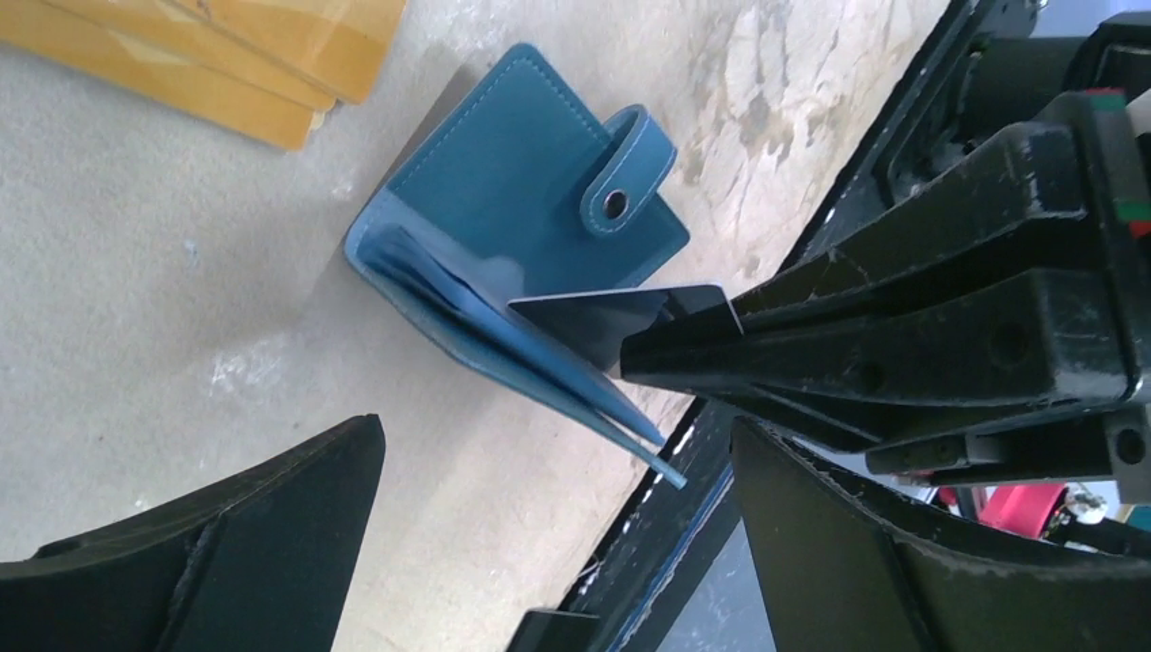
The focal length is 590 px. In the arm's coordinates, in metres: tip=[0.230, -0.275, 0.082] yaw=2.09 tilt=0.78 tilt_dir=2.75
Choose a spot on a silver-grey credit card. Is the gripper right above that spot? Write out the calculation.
Silver-grey credit card: pixel (599, 319)
Spot straight below the gripper: (428, 334)
Gap right in the picture: about 0.029 m
Gap up in the picture: about 0.017 m
Picture right, in the arm's axes = (cos(yaw), sin(yaw)) = (cos(2.09), sin(2.09)) = (-0.496, 0.868)
Picture up, in the arm's axes = (-sin(yaw), cos(yaw)) = (-0.868, -0.496)
Move = gap right * picture right + gap up * picture up = 0.029 * (-0.496, 0.868) + 0.017 * (-0.868, -0.496) = (-0.029, 0.017) m
Target = tip + move = (0.230, -0.275) + (-0.029, 0.017) = (0.201, -0.258) m
Distance to move = sqrt((-0.029)^2 + 0.017^2) = 0.034 m
Lined up (within 0.02 m)? 0.034 >= 0.02, so no
